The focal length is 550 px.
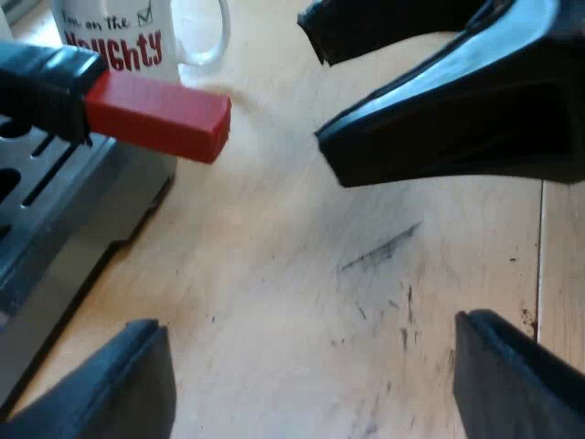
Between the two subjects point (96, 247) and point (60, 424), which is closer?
point (60, 424)

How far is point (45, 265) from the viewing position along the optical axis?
0.267 meters

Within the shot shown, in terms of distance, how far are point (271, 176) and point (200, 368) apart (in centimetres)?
15.0

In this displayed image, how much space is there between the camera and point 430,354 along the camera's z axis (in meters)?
0.305

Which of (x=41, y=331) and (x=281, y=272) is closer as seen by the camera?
(x=41, y=331)

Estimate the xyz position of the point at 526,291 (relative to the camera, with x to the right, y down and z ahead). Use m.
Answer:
(0.136, 0.035, 0.336)

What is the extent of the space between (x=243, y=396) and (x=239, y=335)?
0.116 feet

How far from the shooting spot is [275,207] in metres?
0.369

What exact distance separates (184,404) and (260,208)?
139 mm

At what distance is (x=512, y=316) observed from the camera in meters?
0.324

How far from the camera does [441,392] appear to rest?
11.45 inches

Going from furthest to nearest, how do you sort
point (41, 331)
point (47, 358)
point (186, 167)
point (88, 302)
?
point (186, 167)
point (88, 302)
point (47, 358)
point (41, 331)

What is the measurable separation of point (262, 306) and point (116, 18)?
213 mm

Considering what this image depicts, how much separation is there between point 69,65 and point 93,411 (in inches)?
5.57

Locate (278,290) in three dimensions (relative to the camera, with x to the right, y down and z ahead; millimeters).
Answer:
(-13, 33, 326)

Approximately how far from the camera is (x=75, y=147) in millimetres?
314

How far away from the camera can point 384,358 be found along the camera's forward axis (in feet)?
0.990

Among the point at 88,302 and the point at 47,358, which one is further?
the point at 88,302

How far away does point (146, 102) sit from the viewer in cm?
18.7

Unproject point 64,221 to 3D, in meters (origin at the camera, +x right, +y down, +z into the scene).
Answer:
(-0.118, -0.006, 0.280)

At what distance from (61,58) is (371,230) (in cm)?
22.1

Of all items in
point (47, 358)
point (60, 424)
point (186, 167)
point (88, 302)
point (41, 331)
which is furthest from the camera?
point (186, 167)

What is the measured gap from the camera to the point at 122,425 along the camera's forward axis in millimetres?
91
